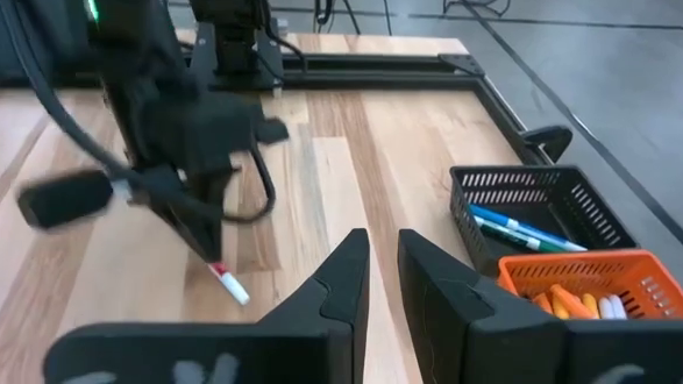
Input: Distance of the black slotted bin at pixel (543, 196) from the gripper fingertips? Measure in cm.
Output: Measured at the fingertips, my distance to the black slotted bin at pixel (543, 196) is 38.8 cm.
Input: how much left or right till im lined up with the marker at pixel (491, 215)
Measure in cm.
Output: The lateral move that lines the hand up with the marker at pixel (491, 215) is 14.3 cm right.
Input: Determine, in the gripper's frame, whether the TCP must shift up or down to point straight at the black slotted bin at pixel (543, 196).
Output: In the gripper frame, the vertical direction toward the black slotted bin at pixel (543, 196) is down.
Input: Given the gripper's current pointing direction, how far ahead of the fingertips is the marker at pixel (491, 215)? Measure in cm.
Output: For the fingertips to be even with the marker at pixel (491, 215), the arm must advance 26.5 cm.
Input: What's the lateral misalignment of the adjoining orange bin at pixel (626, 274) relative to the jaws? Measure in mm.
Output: The arm's lateral step to align the jaws with the adjoining orange bin at pixel (626, 274) is 248 mm right.
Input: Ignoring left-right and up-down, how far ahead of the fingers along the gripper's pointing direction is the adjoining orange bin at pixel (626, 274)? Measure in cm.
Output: In the gripper's forward direction, the gap from the tips to the adjoining orange bin at pixel (626, 274) measures 19.6 cm.
